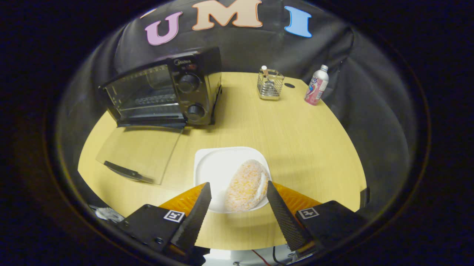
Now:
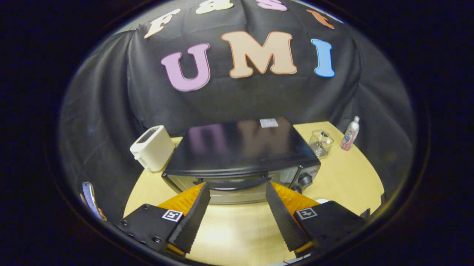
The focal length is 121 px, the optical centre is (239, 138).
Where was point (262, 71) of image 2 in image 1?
[223, 24]
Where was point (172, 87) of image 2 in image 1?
[148, 43]
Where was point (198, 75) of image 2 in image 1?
[169, 32]
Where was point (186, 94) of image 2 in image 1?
[158, 47]
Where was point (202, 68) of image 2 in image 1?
[173, 27]
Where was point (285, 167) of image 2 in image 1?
[155, 65]
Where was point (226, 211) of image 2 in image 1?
[138, 134]
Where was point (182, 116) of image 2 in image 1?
hidden
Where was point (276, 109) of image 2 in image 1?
[236, 57]
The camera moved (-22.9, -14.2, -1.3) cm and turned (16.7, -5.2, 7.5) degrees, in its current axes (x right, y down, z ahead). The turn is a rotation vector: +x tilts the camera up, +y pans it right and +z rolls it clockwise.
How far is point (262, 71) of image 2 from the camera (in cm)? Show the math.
In image 1: (223, 24)
Lens distortion: too large to triangulate
Estimated depth ≈ 50.4 cm
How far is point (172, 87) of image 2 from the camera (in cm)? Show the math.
In image 1: (148, 43)
Lens distortion: too large to triangulate
Estimated depth ≈ 55.9 cm
